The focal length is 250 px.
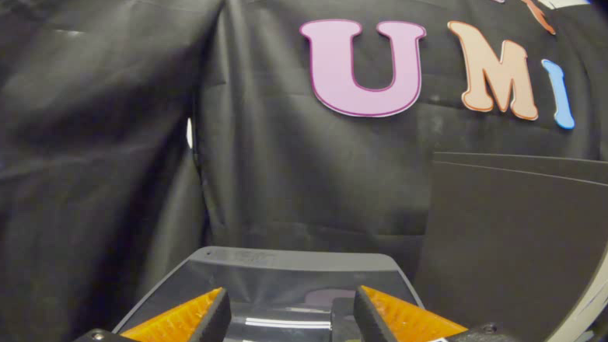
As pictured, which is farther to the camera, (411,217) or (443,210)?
(411,217)

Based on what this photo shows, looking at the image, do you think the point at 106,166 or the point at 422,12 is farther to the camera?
the point at 422,12

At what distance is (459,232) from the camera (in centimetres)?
27.6

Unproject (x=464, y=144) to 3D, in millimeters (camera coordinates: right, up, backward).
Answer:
(407, 84, -553)

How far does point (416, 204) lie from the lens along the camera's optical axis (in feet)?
1.942

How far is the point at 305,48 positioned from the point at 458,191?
518mm

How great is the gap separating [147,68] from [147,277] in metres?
0.450

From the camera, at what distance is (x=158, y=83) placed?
0.407 meters

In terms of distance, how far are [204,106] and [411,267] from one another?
72.4 centimetres

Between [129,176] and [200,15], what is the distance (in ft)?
1.532

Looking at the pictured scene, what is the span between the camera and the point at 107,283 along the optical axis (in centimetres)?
28.1

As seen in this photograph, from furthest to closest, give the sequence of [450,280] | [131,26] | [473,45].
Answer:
[473,45], [131,26], [450,280]

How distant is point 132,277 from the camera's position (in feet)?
1.123

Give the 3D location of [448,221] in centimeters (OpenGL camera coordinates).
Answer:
(20.0, -7.7, -30.5)

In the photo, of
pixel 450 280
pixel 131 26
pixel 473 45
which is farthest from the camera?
pixel 473 45

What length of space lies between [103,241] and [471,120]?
0.827 m

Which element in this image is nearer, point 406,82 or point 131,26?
point 131,26

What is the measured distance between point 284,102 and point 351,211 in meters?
0.346

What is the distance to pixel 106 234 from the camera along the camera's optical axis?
0.984ft

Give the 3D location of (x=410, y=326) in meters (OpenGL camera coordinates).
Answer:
(0.049, -0.078, -0.086)

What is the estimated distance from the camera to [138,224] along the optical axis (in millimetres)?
379

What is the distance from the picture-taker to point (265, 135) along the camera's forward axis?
0.614m

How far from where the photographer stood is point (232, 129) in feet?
1.877
